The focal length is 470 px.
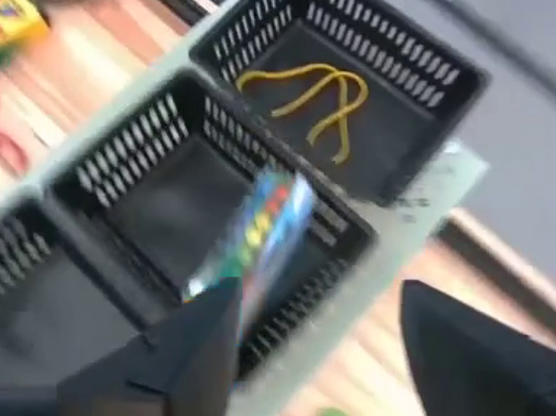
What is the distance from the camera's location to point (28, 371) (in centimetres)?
27.8

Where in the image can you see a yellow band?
[311,97]

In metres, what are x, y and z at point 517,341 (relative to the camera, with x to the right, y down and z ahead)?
(0.037, 0.021, 0.071)

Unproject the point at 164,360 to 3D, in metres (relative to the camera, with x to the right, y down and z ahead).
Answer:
(-0.016, 0.022, 0.067)

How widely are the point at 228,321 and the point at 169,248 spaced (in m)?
0.23

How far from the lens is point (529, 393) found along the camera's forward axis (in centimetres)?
5.9

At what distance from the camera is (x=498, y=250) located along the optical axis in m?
0.46

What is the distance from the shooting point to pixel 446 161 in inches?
12.89

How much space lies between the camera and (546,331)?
446 millimetres

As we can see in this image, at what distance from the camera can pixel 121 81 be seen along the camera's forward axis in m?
0.50

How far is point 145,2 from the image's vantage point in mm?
533

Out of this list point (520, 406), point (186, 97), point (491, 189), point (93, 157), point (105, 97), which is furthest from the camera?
point (491, 189)

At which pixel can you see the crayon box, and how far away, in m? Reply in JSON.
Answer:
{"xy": [259, 235], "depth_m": 0.202}

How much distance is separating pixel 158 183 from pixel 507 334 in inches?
10.63

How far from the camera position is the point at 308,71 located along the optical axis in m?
0.34

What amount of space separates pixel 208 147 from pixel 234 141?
1.18 inches

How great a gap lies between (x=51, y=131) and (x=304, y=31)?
0.29 meters

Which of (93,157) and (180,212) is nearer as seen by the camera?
(93,157)

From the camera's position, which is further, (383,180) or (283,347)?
(383,180)
